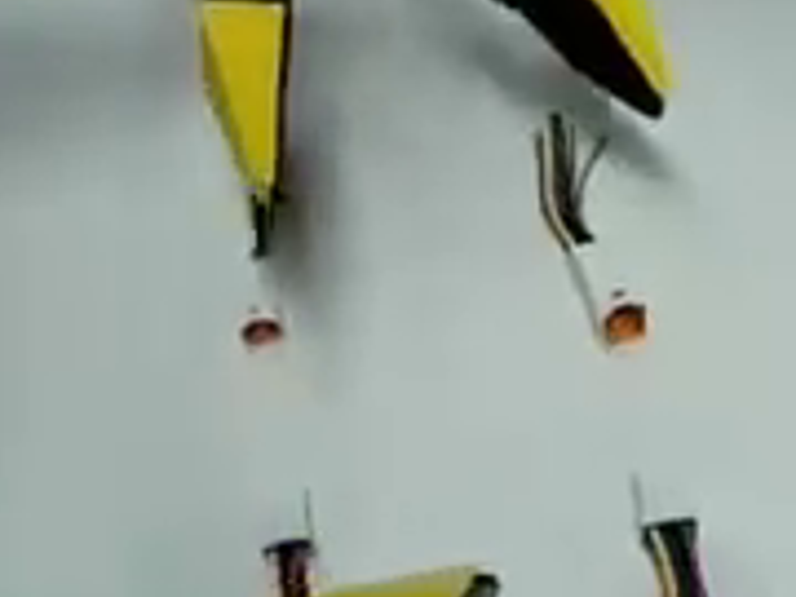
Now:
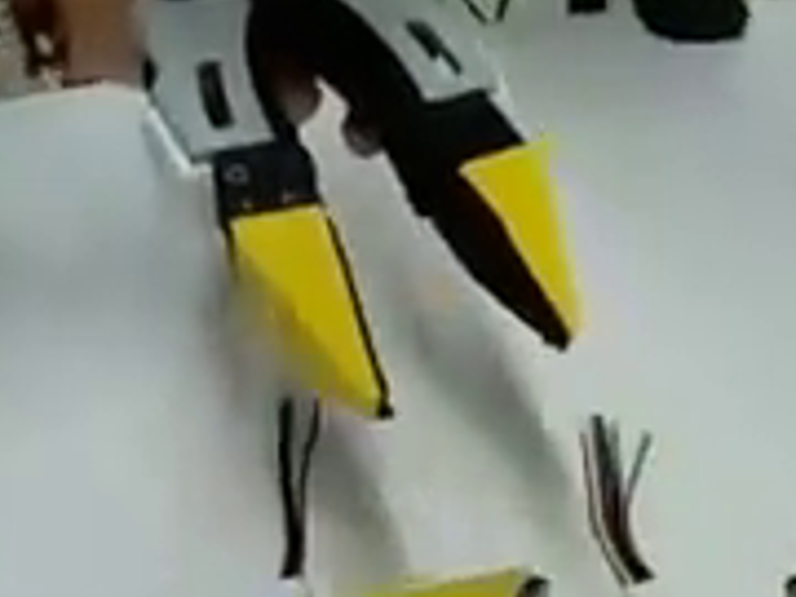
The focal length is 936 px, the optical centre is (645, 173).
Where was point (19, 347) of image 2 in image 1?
[14, 142]
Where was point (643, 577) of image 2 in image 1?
[593, 236]
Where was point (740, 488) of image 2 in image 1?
[686, 167]
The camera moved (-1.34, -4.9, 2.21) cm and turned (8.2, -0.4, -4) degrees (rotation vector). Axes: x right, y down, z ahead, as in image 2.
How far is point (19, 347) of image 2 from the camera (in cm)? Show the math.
Match in image 1: (14, 142)
Lens distortion: too large to triangulate
Depth: about 28.2 cm
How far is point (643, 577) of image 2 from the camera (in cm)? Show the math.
Match in image 1: (593, 236)
Lens distortion: too large to triangulate
Depth: about 21.3 cm
